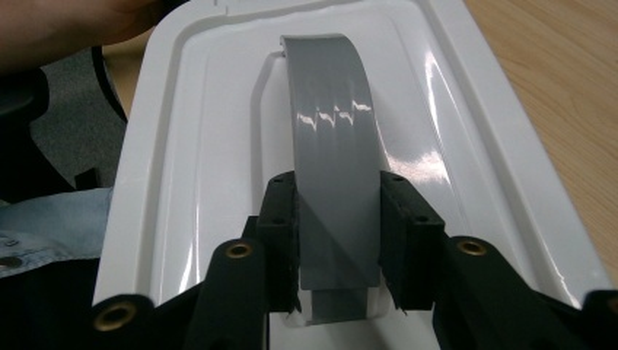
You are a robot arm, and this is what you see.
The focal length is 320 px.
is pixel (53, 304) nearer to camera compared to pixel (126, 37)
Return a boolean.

True

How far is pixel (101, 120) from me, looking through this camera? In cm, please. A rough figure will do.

Approximately 110 cm

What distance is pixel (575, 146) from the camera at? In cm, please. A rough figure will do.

Approximately 25 cm

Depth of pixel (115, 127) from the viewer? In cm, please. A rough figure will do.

Approximately 108 cm

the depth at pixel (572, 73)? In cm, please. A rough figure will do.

Approximately 29 cm

